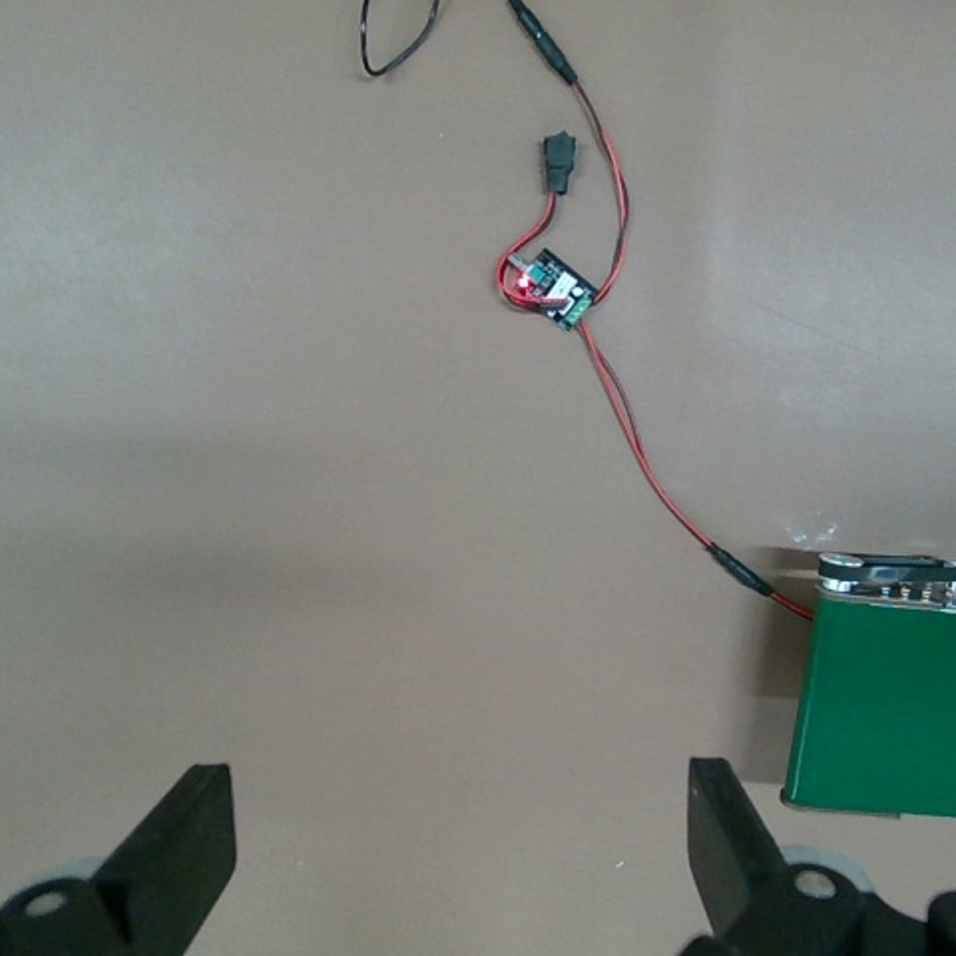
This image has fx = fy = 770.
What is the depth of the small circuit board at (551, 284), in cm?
52.4
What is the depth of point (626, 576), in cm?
57.7
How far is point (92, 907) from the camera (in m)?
0.103
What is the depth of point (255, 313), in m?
0.541
